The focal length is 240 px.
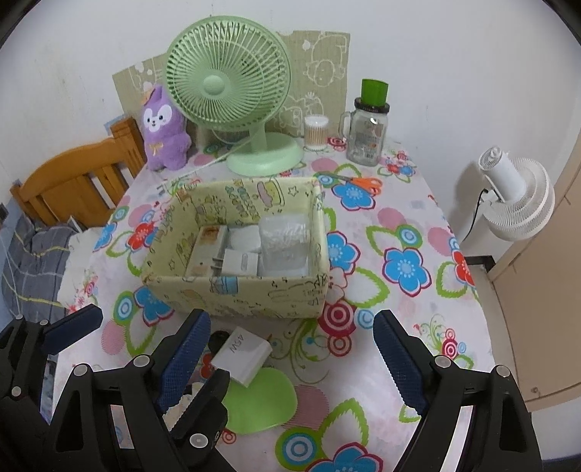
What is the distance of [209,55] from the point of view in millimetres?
245

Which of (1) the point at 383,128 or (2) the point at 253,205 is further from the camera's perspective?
(1) the point at 383,128

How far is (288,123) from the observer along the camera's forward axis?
555mm

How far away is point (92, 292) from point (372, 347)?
459 mm

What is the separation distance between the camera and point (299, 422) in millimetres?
198

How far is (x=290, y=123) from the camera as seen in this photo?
0.557 meters

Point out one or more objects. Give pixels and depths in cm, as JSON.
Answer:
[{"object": "yellow patterned storage box", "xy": [255, 290], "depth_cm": 21.0}]

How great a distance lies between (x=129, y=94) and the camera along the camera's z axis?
436 mm

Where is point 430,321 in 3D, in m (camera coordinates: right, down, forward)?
(0.188, 0.112, 0.261)

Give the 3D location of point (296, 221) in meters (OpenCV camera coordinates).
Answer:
(0.007, -0.016, 0.263)

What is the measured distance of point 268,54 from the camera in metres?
0.255

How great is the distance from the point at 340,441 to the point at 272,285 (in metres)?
0.193

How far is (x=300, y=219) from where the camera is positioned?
0.263 meters

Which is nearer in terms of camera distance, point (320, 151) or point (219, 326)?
point (219, 326)

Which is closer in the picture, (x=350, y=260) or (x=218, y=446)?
(x=218, y=446)

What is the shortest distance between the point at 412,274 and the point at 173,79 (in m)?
0.485

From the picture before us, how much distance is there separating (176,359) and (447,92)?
729 millimetres

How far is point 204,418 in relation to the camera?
0.235ft
